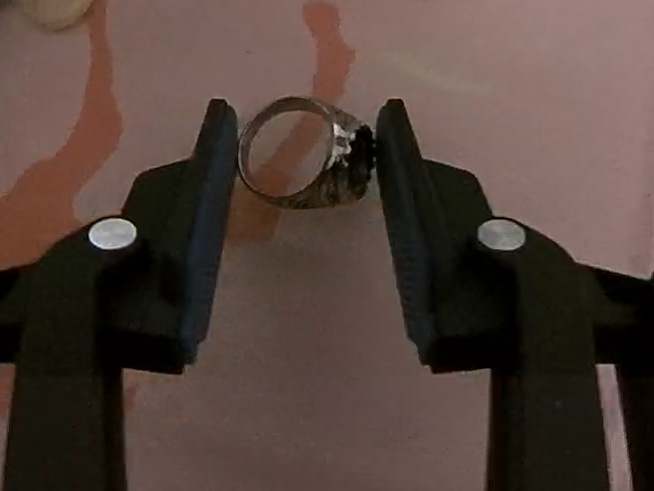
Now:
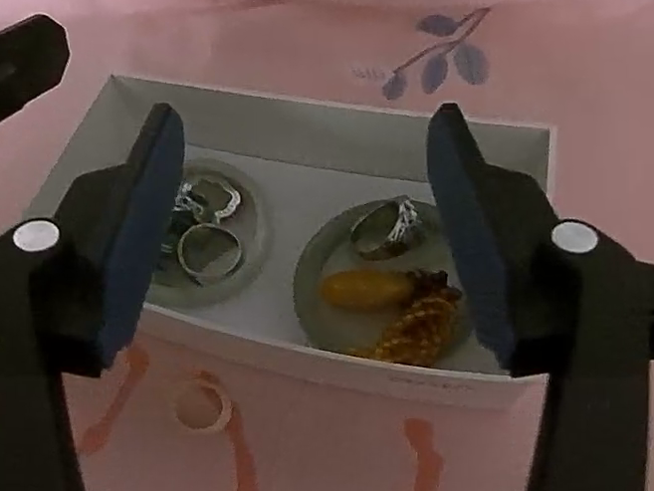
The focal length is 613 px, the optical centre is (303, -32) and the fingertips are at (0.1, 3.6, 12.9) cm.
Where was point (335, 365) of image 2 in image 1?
out of view
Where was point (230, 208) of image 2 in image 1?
out of view
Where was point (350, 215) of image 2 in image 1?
out of view
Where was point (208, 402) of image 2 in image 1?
out of view
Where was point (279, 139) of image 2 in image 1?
out of view
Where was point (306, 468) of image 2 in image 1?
[176, 63]
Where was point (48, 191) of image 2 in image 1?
out of view
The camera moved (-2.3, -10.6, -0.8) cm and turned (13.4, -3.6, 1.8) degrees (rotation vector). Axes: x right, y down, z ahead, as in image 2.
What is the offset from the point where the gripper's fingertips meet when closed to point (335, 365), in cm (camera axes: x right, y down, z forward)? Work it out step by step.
Match in image 1: out of view, so can't triangulate
Depth ≈ 15.1 cm
Right of the camera ≈ 0.9 cm
Down from the camera ≈ 11.5 cm
From the fingertips = (right, down, depth) - fingertips = (0.9, 11.5, 15.1) - (0.1, 3.6, 12.9) = (0.8, 7.9, 2.2) cm
If I closed now, would that point be between the fingertips? no
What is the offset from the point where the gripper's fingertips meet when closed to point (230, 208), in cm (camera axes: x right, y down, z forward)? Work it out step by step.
Match in image 1: out of view, so can't triangulate
Depth ≈ 23.4 cm
Right of the camera ≈ -3.0 cm
Down from the camera ≈ 9.7 cm
From the fingertips = (right, down, depth) - fingertips = (-3.0, 9.7, 23.4) - (0.1, 3.6, 12.9) = (-3.1, 6.1, 10.5) cm
If I closed now, would that point be between the fingertips? no
